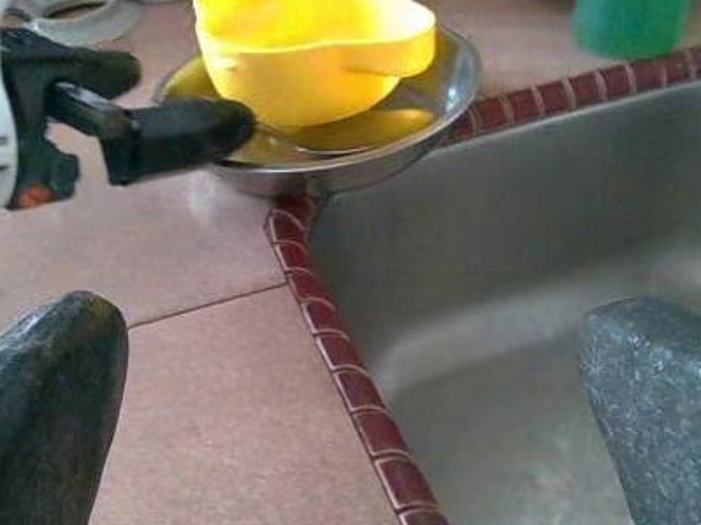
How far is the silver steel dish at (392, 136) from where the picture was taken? 336 mm
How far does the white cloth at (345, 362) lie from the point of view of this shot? I can't see the white cloth here.
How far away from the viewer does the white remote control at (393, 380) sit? I can't see the white remote control here.
